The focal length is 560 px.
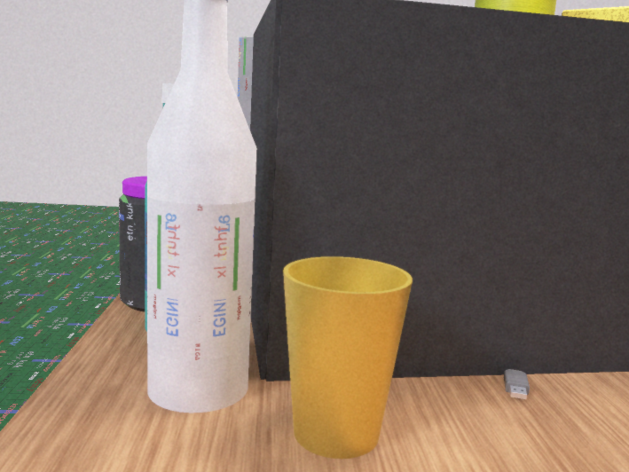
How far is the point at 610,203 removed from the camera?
1.547 ft

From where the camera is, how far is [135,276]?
0.577 metres

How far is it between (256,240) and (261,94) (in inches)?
5.29

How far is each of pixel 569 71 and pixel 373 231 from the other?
0.199 metres

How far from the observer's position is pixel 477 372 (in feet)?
1.594

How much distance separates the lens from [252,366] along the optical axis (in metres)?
0.479

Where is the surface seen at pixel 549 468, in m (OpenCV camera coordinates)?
(0.150, 0.148, 0.362)

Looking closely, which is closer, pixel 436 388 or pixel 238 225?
pixel 238 225

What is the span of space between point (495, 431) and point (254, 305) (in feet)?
0.803

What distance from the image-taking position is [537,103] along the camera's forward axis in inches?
17.36

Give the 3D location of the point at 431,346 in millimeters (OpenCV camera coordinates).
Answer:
(98, 92, 473)

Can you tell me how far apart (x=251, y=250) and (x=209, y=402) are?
11.2cm

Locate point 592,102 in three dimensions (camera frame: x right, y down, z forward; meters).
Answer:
(0.222, -0.107, 0.449)

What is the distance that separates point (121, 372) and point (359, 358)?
0.220 meters

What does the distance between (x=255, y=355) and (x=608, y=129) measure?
0.351 m

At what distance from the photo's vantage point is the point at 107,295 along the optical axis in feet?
8.980

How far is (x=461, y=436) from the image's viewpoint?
39.3 cm

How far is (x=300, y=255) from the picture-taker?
0.436 m

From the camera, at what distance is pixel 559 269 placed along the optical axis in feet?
1.565
